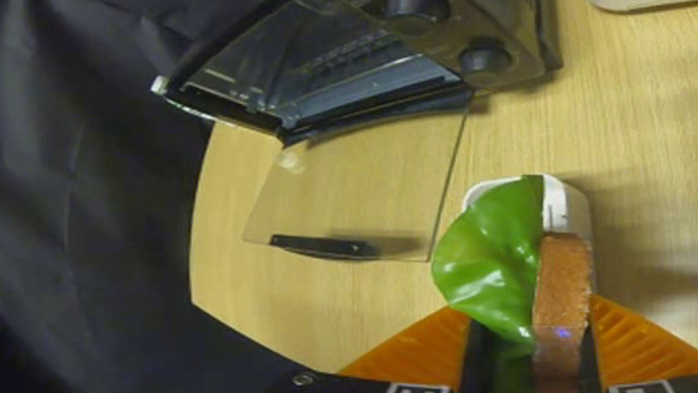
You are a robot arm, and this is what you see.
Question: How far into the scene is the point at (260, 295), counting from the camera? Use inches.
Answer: 22.8 inches

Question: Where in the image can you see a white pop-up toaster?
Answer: not in frame

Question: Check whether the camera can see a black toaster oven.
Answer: yes

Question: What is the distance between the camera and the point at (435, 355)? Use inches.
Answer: 4.2 inches

